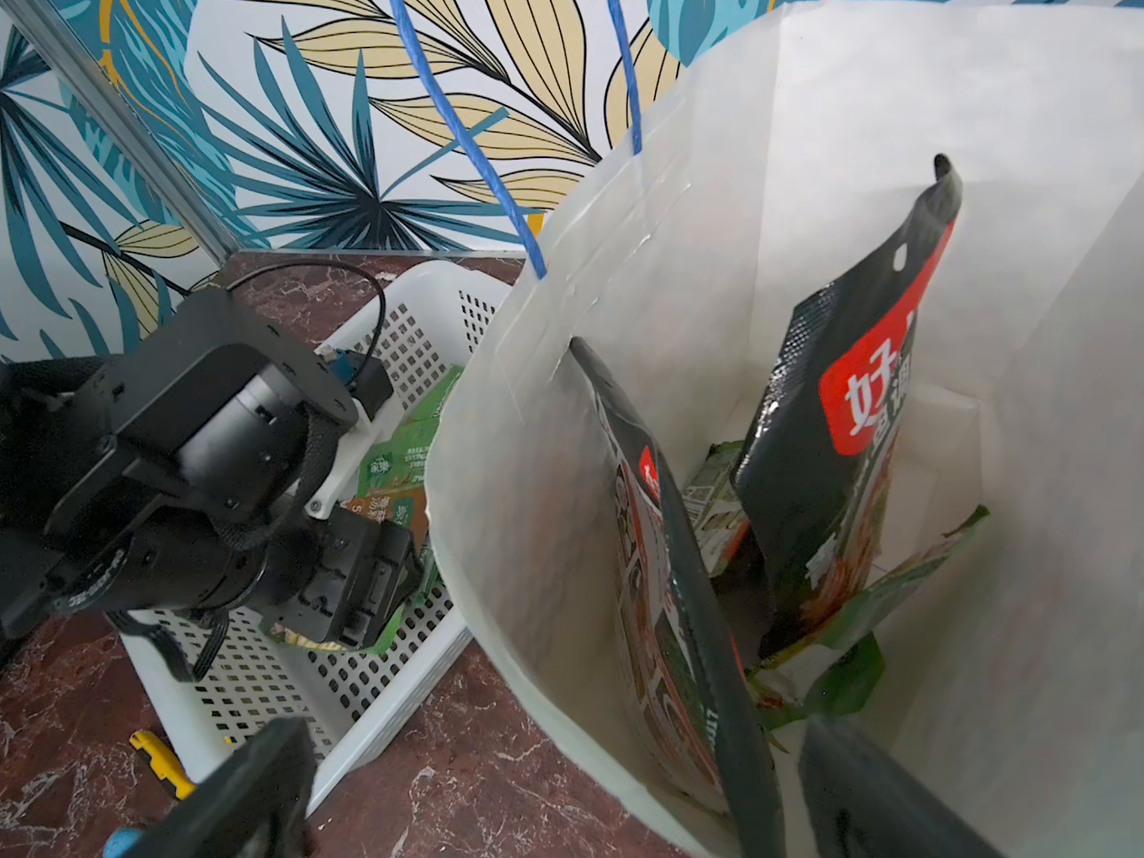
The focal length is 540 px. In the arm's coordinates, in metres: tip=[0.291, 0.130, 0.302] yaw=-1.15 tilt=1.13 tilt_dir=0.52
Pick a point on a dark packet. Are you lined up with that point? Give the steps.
Dark packet: pixel (690, 629)
Going straight down, the gripper lands at: (656, 845)
Error right in the picture ≈ 0.028 m
Error up in the picture ≈ 0.033 m
Picture right, in the arm's axes = (cos(yaw), sin(yaw)) = (cos(-1.15), sin(-1.15)) = (0.408, -0.913)
Picture up, in the arm's axes = (-sin(yaw), cos(yaw)) = (0.913, 0.408)
Move = error right * picture right + error up * picture up = 0.028 * (0.408, -0.913) + 0.033 * (0.913, 0.408) = (0.042, -0.012) m
Goal = tip + move = (0.291, 0.130) + (0.042, -0.012) = (0.333, 0.118) m
Distance to move = sqrt(0.042^2 + (-0.012)^2) = 0.044 m
Lined up (within 0.02 m)? 0.044 >= 0.02, so no
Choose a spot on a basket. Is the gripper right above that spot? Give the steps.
Basket: pixel (209, 722)
Going straight down, the gripper lands at: (656, 845)
Error right in the picture ≈ -0.249 m
Error up in the picture ≈ 0.051 m
Picture right, in the arm's axes = (cos(yaw), sin(yaw)) = (cos(-1.15), sin(-1.15)) = (0.408, -0.913)
Picture up, in the arm's axes = (-sin(yaw), cos(yaw)) = (0.913, 0.408)
Move = error right * picture right + error up * picture up = -0.249 * (0.408, -0.913) + 0.051 * (0.913, 0.408) = (-0.055, 0.248) m
Goal = tip + move = (0.291, 0.130) + (-0.055, 0.248) = (0.236, 0.378) m
Distance to move = sqrt((-0.055)^2 + 0.248^2) = 0.254 m
Lined up (within 0.02 m)? 0.254 >= 0.02, so no
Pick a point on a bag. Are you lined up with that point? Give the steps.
Bag: pixel (1103, 652)
Going straight down, the gripper lands at: (656, 845)
Error right in the picture ≈ 0.139 m
Error up in the picture ≈ 0.030 m
Picture right, in the arm's axes = (cos(yaw), sin(yaw)) = (cos(-1.15), sin(-1.15)) = (0.408, -0.913)
Picture up, in the arm's axes = (-sin(yaw), cos(yaw)) = (0.913, 0.408)
Move = error right * picture right + error up * picture up = 0.139 * (0.408, -0.913) + 0.030 * (0.913, 0.408) = (0.084, -0.115) m
Goal = tip + move = (0.291, 0.130) + (0.084, -0.115) = (0.375, 0.015) m
Distance to move = sqrt(0.084^2 + (-0.115)^2) = 0.142 m
Lined up (within 0.02 m)? 0.142 >= 0.02, so no
